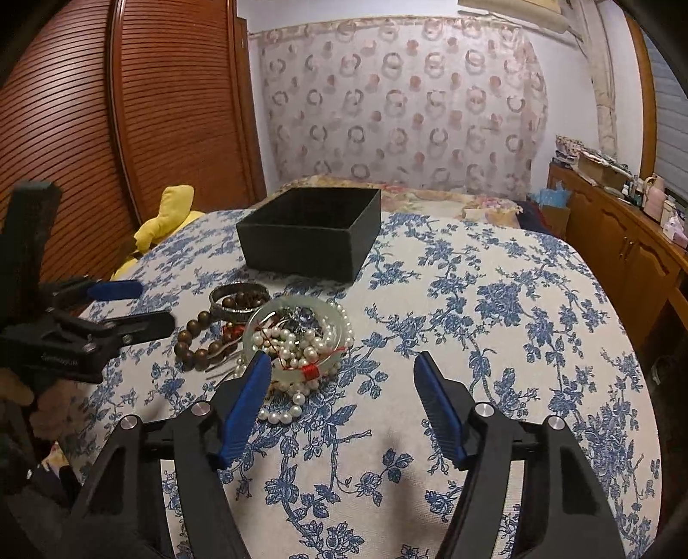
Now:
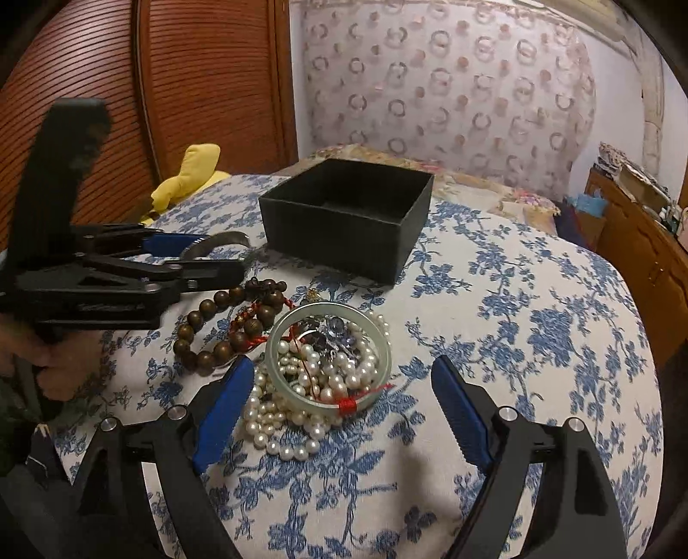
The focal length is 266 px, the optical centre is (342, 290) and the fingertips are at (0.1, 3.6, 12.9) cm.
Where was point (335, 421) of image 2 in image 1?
[313, 386]
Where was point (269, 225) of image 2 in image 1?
[246, 247]
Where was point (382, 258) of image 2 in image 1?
[341, 262]
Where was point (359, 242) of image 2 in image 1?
[319, 250]
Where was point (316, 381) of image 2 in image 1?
[294, 355]
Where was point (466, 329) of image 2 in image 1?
[418, 307]
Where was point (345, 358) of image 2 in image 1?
[313, 333]
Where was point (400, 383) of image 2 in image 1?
[363, 352]
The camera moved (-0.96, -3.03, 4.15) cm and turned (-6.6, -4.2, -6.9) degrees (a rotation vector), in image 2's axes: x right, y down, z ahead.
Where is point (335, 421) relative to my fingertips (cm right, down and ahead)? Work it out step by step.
Same point in image 1: (313, 386)
Lens distortion: too large to triangulate
Depth by eye ≈ 12.9 cm
Right of the camera ≈ -0.4 cm
Down from the camera ≈ 7.0 cm
Offset = (right, down, depth) − fingertips = (-0.4, 7.0, 12.9) − (0.1, 3.6, 12.9) = (-0.5, 3.4, 0.0) cm
Would the fingertips close on that exact spot? no
